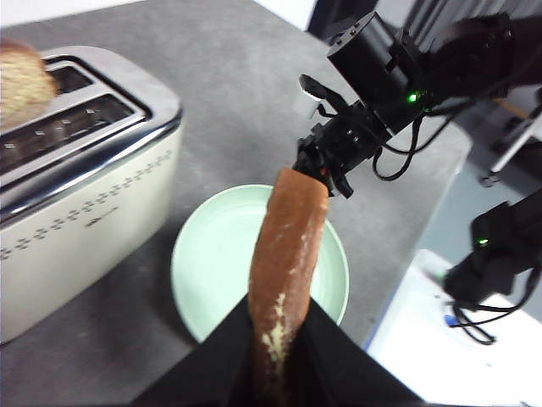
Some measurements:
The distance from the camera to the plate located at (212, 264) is 18.6 in.
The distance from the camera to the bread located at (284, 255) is 3.7 in.
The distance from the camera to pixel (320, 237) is 4.0 in.
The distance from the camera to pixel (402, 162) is 30.5 in.
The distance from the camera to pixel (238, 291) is 18.2 in.
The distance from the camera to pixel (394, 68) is 14.8 in.
